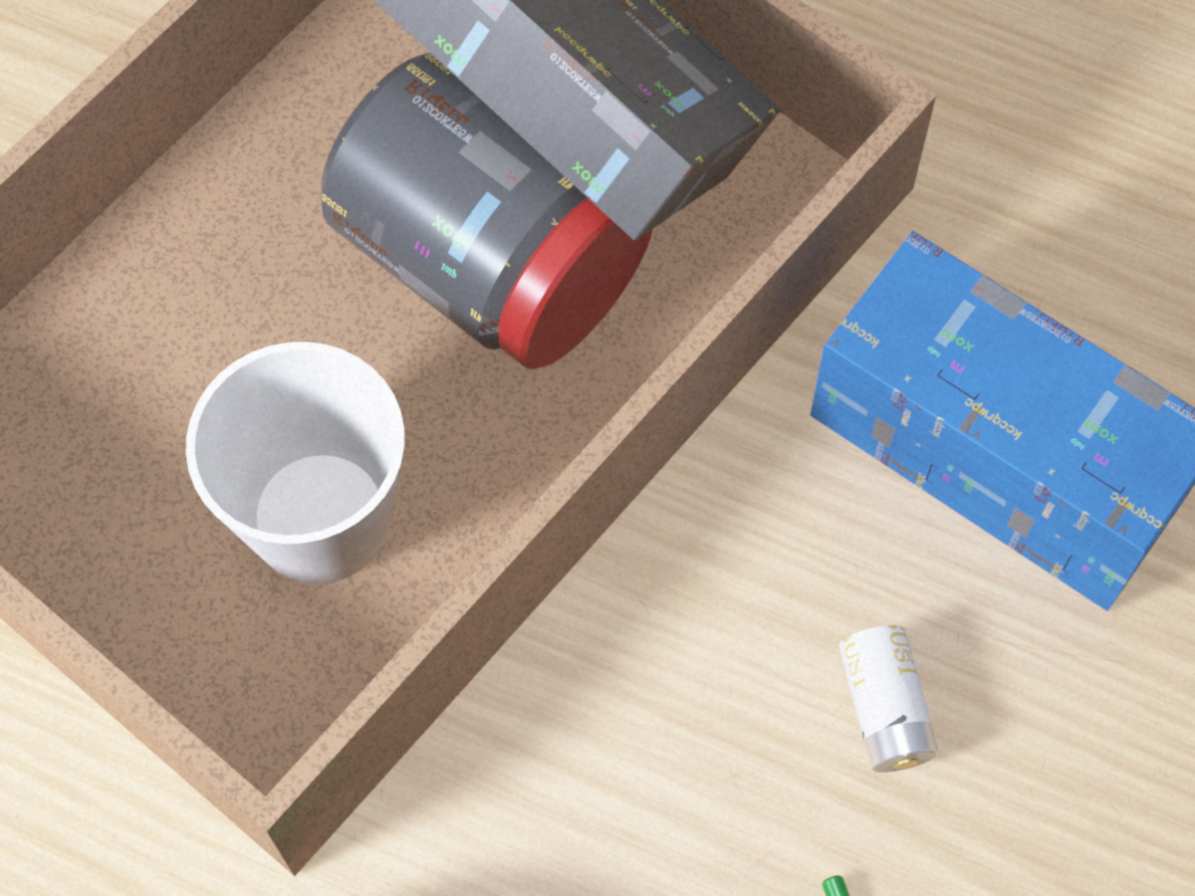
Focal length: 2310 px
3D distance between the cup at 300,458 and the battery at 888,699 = 10 inches
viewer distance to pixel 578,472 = 33 inches
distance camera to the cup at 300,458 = 36 inches
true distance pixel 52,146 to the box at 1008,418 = 15 inches
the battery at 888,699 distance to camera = 34 inches
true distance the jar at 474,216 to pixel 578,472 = 4 inches
